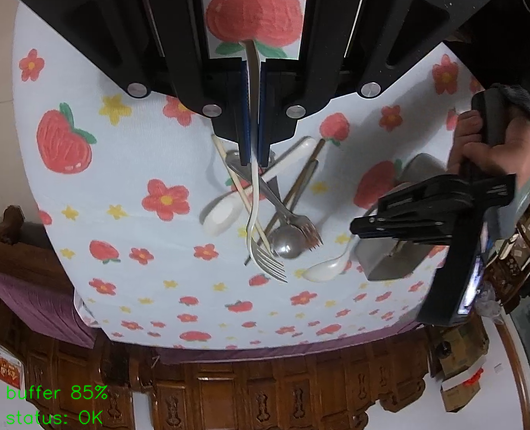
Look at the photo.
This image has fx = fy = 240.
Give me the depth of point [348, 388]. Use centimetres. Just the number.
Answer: 118.2
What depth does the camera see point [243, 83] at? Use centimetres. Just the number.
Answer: 7.0
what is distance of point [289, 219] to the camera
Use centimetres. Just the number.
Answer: 29.8
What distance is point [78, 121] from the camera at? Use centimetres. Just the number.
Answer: 16.7
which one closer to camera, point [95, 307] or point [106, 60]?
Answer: point [106, 60]
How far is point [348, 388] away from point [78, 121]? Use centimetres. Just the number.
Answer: 175.0
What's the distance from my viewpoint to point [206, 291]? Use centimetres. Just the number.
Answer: 38.5
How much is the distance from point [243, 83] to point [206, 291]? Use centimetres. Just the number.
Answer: 37.2
